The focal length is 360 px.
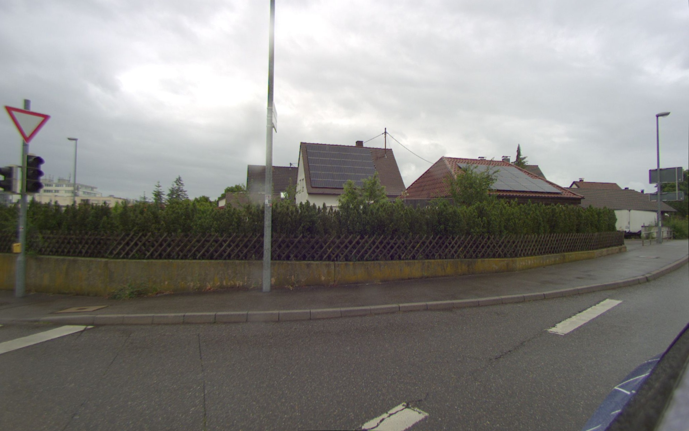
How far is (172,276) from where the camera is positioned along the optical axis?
25.4 feet

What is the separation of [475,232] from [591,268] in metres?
3.56

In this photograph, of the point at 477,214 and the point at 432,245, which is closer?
the point at 432,245

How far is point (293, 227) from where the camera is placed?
8.14 m

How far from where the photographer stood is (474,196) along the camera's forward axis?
14.1 m

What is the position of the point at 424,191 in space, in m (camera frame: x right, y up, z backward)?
(5.23, 1.15, -21.95)

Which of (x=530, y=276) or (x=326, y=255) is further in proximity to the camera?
(x=530, y=276)

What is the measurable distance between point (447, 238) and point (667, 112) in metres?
23.4

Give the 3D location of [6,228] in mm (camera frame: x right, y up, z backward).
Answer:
(-8186, -401, -8739)

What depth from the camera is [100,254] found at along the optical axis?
794 cm

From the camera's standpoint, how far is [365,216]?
8.22 metres

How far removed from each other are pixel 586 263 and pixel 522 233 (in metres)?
2.72

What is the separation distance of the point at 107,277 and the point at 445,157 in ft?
61.3

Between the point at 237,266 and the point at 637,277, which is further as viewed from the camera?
the point at 637,277

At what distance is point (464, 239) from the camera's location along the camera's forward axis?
29.2ft

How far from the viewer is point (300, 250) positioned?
7.86 m

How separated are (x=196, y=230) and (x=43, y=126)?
4.35 m

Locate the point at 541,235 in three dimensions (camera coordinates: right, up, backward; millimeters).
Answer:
(5713, -651, -10088)

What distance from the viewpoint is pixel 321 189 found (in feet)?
99.1

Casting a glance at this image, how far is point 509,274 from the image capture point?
29.8ft

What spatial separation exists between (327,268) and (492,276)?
416cm

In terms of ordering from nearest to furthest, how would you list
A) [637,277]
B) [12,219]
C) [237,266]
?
[237,266] → [637,277] → [12,219]

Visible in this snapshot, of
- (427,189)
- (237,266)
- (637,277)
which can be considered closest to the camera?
(237,266)
